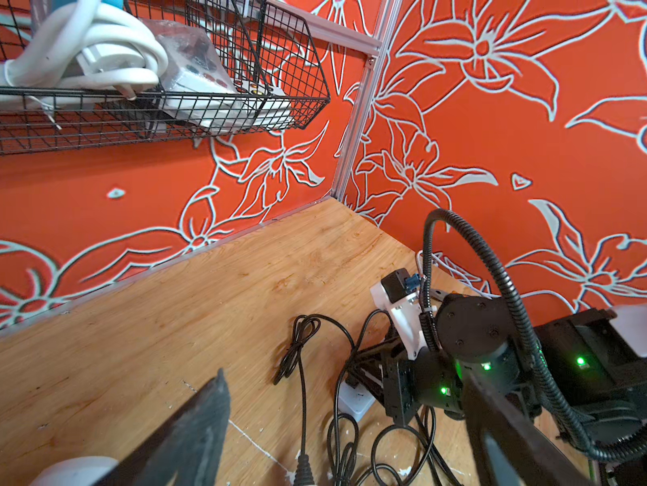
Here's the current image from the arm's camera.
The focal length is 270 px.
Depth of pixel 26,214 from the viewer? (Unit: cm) It's 34.6cm away.
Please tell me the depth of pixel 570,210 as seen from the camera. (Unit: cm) Roughly 54.6cm from the viewpoint.
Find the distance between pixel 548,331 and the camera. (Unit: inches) Estimated at 8.1in.
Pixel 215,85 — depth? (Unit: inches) The depth is 10.8in.
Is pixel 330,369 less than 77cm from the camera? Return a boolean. True
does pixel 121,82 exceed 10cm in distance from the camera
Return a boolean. True
